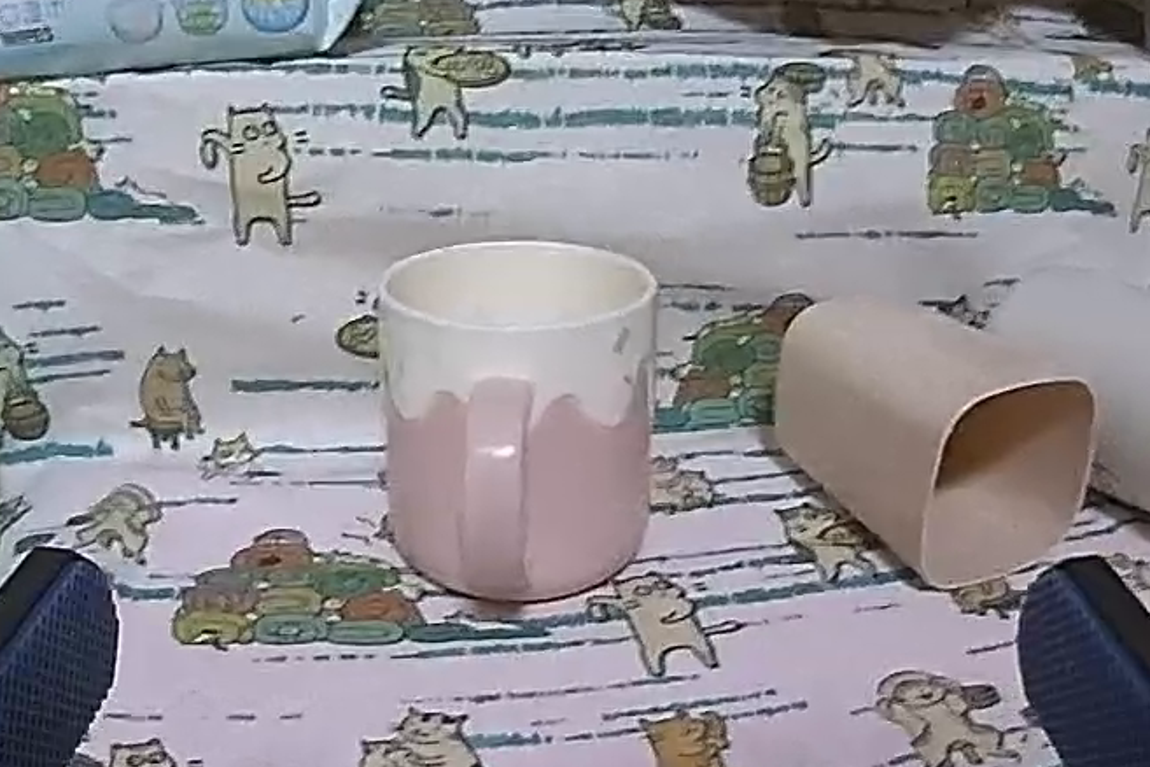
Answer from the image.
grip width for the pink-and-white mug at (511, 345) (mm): 77
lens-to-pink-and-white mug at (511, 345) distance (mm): 283
